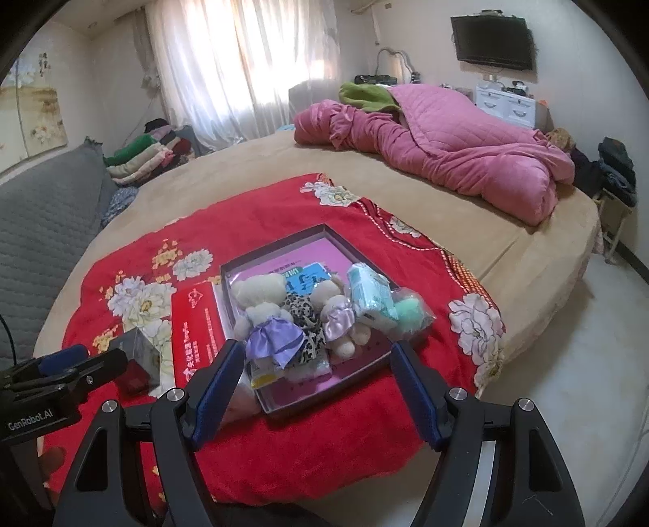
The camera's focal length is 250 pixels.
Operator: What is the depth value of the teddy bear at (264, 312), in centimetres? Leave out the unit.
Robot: 25.2
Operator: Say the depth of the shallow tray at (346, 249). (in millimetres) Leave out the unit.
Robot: 443
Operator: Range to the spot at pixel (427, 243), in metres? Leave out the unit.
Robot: 0.422
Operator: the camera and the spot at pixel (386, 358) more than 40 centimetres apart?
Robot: No
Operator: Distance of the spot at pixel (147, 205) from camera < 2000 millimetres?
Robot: Yes
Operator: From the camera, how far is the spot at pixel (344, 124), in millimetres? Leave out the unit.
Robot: 909
